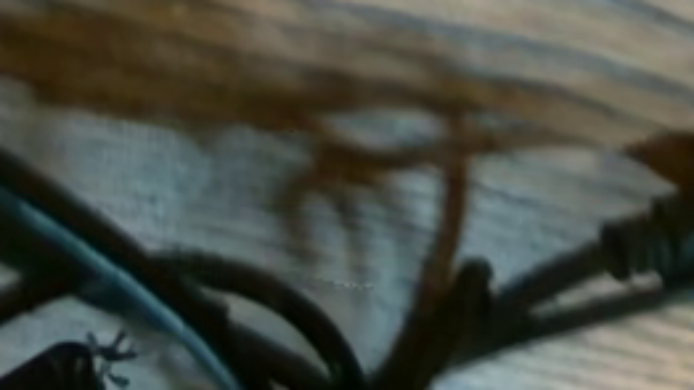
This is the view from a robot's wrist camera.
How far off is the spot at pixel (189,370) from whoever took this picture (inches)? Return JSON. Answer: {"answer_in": 5.7}
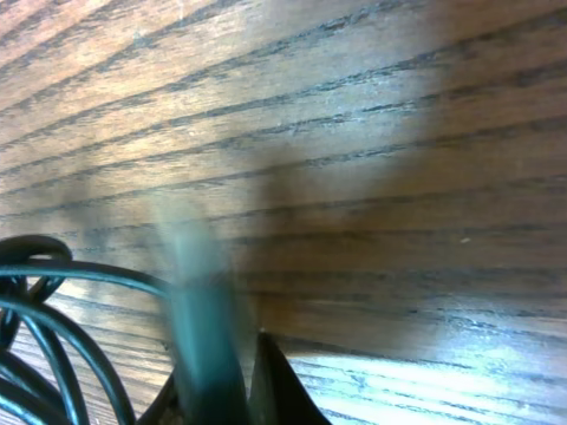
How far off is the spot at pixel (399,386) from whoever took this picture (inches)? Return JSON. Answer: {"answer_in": 3.6}
